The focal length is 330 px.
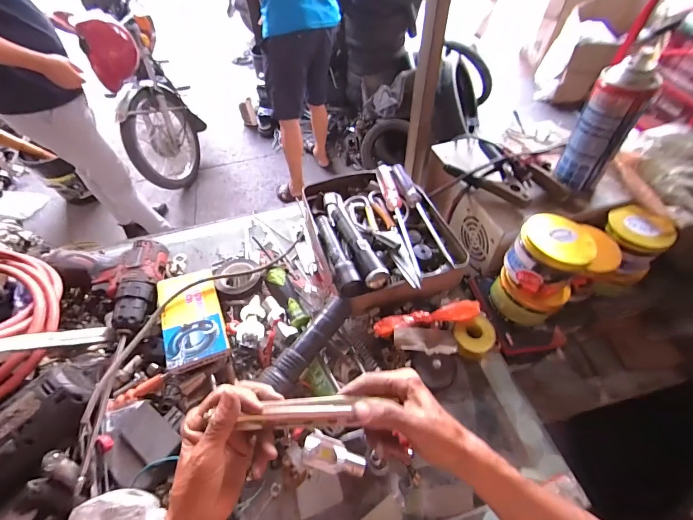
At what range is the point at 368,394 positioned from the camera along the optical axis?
12.94 inches

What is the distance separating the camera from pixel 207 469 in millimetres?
278

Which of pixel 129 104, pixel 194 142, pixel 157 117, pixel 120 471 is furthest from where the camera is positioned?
pixel 194 142

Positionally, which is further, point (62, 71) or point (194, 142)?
point (194, 142)

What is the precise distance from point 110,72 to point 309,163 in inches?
45.69

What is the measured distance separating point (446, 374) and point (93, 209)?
2.36 meters

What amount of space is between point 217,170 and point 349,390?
2224 millimetres

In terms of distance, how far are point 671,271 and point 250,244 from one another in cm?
71.1

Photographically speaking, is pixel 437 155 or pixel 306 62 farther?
pixel 306 62

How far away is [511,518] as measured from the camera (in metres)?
0.31

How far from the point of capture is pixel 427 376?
0.42 meters

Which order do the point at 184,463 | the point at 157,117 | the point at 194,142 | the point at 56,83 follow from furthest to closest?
the point at 194,142 > the point at 157,117 > the point at 56,83 > the point at 184,463

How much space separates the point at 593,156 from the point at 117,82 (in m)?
1.73

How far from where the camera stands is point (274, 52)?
1475 mm

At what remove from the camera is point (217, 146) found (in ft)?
7.84

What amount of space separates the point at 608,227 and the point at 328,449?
49.0 centimetres

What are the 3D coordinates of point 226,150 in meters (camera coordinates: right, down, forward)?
(-0.866, -0.787, 2.392)

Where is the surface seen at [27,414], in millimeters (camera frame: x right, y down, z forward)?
(-326, 158, 340)

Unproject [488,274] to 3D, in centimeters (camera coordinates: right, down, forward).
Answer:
(22.6, 2.3, 52.8)

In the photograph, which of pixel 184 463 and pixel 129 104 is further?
pixel 129 104

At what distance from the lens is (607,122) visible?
0.43 meters

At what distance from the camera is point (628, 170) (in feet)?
1.67

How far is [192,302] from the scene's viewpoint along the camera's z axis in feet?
1.49
